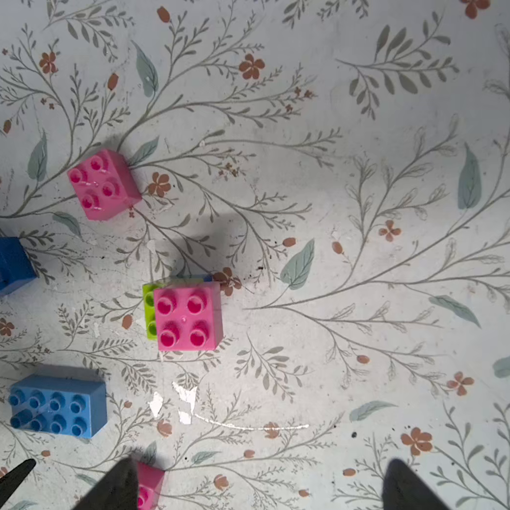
Measuring in pixels up from the bottom edge of the photo, is the pink brick at (102, 182) at a lesser height than the pink square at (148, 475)? no
Relative to the pink square, is a leftward gripper move in the camera view a move away from or toward it? toward
Using the usual image convention with the origin at the top-left corner, which has a smaller row index: the pink square or the pink brick at (102, 182)? the pink brick
